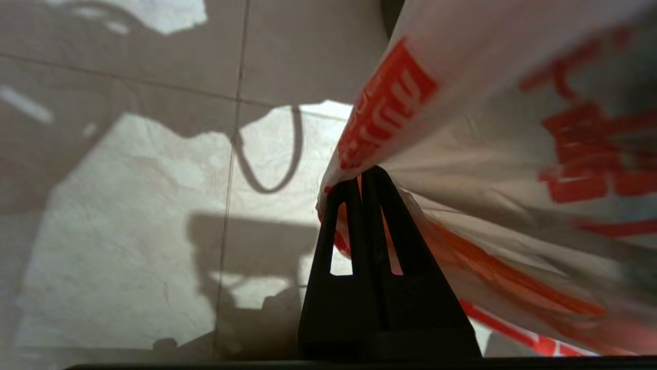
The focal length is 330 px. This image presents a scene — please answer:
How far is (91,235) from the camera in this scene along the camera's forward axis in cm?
37.8

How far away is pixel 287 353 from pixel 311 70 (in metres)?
0.418

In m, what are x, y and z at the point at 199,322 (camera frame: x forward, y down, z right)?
(0.463, 0.187, -0.170)

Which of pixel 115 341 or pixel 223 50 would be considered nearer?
pixel 223 50

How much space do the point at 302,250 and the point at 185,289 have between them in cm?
16.0

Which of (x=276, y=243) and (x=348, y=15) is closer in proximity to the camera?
(x=348, y=15)

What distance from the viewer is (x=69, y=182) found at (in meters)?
0.344

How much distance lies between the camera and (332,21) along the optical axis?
0.289m

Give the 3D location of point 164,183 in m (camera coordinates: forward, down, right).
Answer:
(0.354, -0.003, -0.166)

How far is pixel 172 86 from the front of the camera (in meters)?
0.306

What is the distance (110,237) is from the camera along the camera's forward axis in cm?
38.2

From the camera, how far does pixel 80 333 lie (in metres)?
0.453

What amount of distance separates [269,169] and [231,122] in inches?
2.42

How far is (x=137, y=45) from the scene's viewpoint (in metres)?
0.287

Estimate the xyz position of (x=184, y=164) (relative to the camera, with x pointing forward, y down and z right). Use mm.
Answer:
(345, -22, -141)

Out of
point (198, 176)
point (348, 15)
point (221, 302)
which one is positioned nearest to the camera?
point (348, 15)

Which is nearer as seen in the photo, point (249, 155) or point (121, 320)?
point (249, 155)

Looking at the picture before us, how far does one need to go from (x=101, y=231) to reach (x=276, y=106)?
24.4 centimetres

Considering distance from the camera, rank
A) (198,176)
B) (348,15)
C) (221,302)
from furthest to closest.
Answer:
(221,302) → (198,176) → (348,15)

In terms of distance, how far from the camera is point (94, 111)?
31.1cm

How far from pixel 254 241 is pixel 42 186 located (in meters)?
0.219

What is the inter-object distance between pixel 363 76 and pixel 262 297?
0.308 meters

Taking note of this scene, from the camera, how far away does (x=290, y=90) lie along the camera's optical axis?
316 mm
